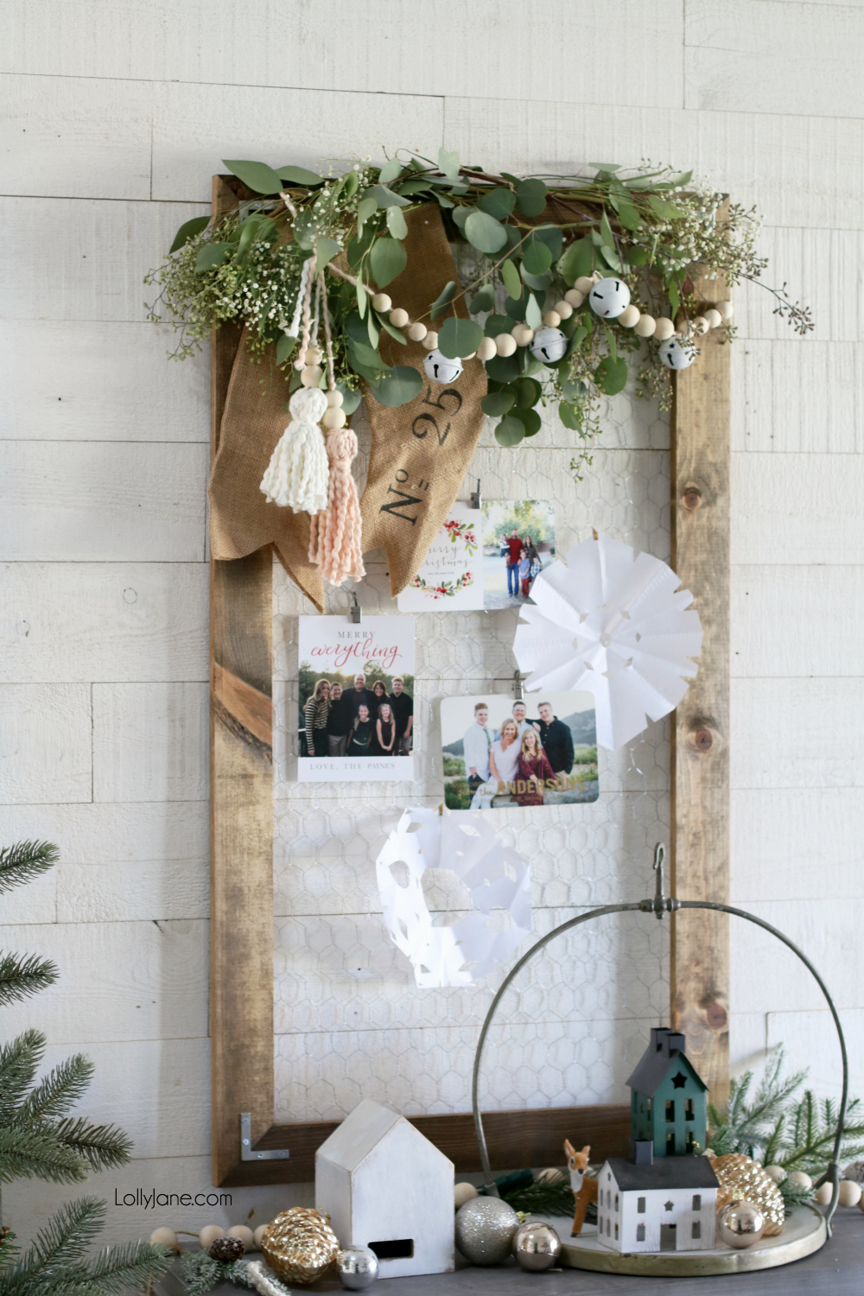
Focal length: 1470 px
Prompt: What is the length of the eucalyptus garland at its widest or tallest, whichever is longer, in m? Reply in plain English.
Response: My estimate is 0.68 m.

Prompt: Quick one: is the paper snowflake ornament located at x=612, y=634 under 0.1 m wide?
Response: no

Prompt: how long the cream yarn tassel in real life
[m] Reply in plain English.
Response: 0.12 m, roughly.

Prompt: How much is the width of the white wooden house located at x=388, y=1191, in m? Reply in plain English.
Response: Somewhere near 0.13 m.

Prompt: Set the gripper width for the cream yarn tassel: how wide is it, in m? Reply in plain English.
Response: roughly 0.05 m

Prompt: For a two-finger grasp, how wide is the teal house ornament located at x=667, y=1098, in m? Reply in plain English.
Response: Approximately 0.07 m.

